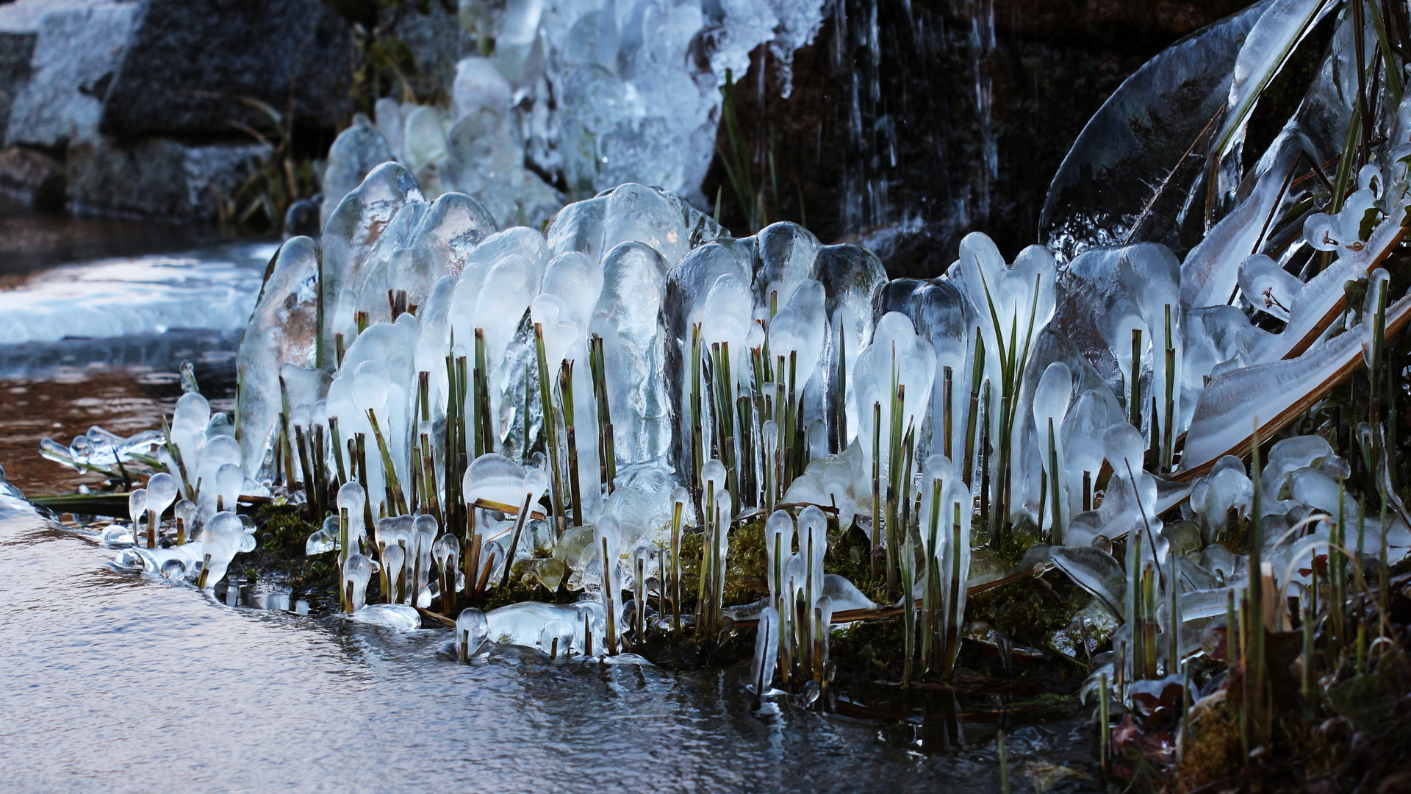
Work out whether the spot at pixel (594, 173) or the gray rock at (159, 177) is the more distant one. gray rock at (159, 177)
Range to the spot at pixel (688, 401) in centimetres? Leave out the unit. 77.6
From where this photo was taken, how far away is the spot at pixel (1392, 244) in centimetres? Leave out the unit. 69.5
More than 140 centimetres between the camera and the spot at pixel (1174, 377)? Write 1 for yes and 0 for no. 0
